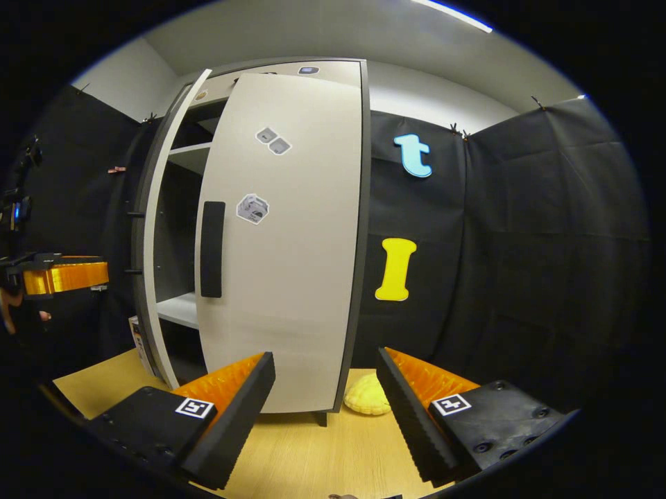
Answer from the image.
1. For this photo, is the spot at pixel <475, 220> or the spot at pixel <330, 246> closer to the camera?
The spot at pixel <330, 246>
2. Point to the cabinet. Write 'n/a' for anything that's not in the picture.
<361, 208>
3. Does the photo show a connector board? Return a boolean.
False
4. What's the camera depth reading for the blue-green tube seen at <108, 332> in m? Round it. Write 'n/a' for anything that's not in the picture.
n/a
